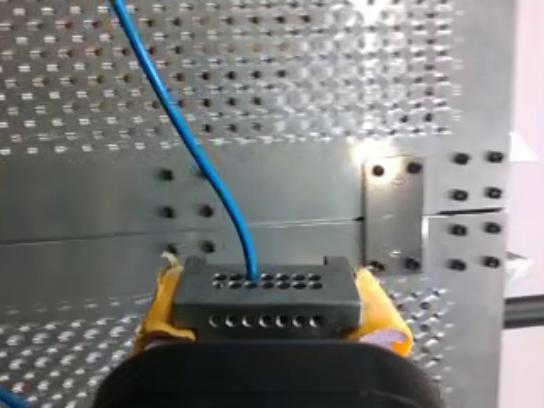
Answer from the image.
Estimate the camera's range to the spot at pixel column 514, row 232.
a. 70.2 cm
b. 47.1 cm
b
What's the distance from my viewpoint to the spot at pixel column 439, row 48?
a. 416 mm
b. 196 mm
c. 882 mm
a
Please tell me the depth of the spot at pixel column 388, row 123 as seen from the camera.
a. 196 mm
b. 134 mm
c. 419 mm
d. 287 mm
c
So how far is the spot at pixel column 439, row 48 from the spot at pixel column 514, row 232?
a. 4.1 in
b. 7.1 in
b
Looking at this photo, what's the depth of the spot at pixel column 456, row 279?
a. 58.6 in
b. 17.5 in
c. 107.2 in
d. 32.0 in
b
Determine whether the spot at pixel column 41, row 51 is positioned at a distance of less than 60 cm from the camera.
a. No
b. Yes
b
